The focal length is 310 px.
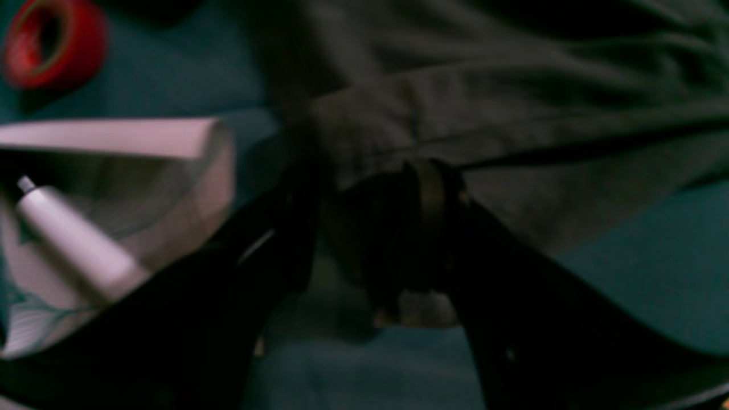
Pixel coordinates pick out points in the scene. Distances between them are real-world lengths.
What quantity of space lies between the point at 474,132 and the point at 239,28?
0.375ft

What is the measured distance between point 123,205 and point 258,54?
0.303ft

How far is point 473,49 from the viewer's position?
13.0 cm

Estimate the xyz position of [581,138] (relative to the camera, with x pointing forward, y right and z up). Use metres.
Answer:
(0.129, 0.088, 0.029)

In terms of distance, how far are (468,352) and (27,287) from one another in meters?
0.210

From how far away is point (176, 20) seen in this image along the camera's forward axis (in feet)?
0.455

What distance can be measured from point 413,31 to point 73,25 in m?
0.141

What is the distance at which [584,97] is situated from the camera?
0.129 meters

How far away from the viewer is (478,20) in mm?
131

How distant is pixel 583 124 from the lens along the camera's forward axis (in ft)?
0.421

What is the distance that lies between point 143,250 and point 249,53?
10.3cm

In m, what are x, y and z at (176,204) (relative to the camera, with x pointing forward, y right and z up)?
(0.139, -0.087, 0.002)

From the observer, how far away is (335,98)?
12.4cm

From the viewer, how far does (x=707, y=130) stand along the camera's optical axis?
0.127m

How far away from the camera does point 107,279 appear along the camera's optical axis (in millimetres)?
134

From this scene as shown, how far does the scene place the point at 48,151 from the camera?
0.128 metres

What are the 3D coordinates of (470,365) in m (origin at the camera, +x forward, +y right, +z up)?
(0.142, 0.046, -0.072)

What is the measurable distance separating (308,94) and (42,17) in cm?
12.3
